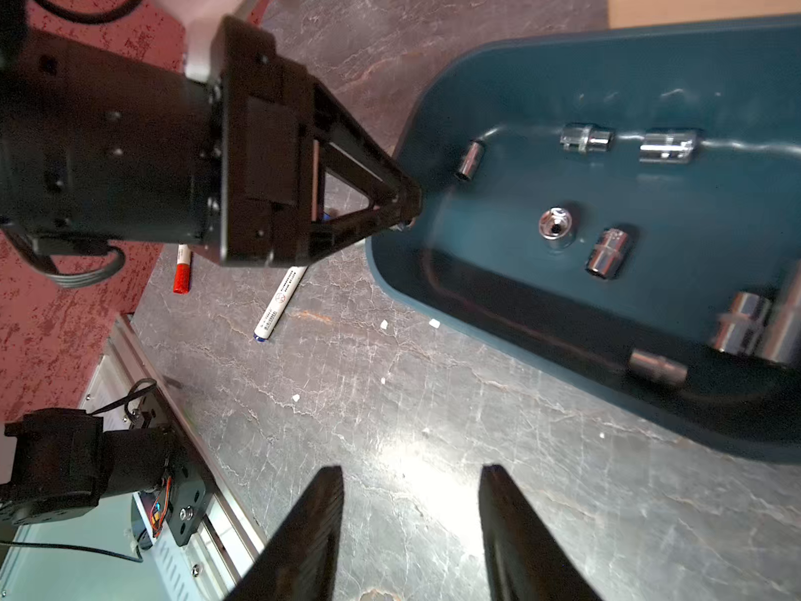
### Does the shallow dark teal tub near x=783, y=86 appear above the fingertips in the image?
Yes.

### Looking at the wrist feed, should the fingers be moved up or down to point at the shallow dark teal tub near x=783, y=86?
In the camera picture, the jaws need to travel toward the shallow dark teal tub near x=783, y=86 by going up.

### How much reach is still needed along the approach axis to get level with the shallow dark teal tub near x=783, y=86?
The forward offset of the shallow dark teal tub near x=783, y=86 from the gripper's fingertips along the gripper's pointing direction is 11.9 cm.

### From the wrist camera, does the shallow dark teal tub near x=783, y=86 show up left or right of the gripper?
In this image, the shallow dark teal tub near x=783, y=86 sits on the gripper's right.

